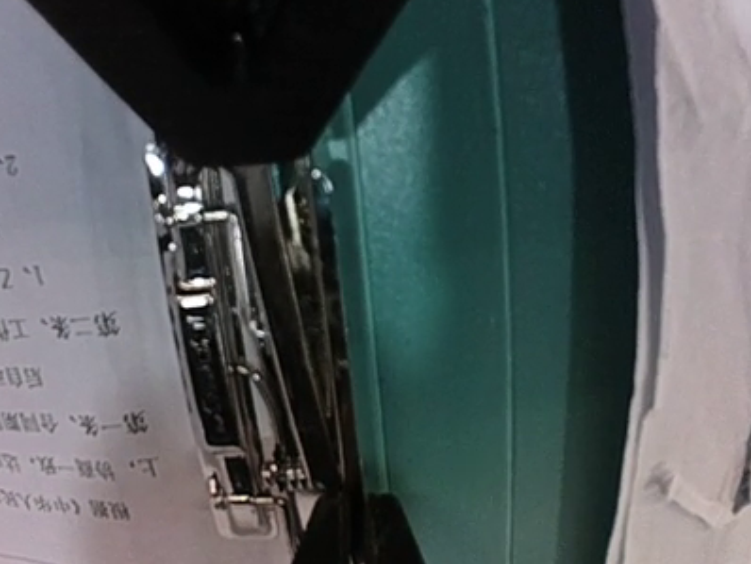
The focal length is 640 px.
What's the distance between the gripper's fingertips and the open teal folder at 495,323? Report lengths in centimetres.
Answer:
Close to 4.1 cm.
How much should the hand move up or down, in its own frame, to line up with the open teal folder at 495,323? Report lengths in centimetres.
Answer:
Shift 3.1 cm up.
